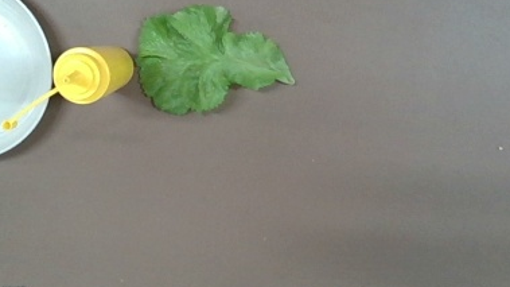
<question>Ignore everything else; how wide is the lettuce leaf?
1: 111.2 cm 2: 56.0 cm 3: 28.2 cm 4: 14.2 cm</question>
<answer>4: 14.2 cm</answer>
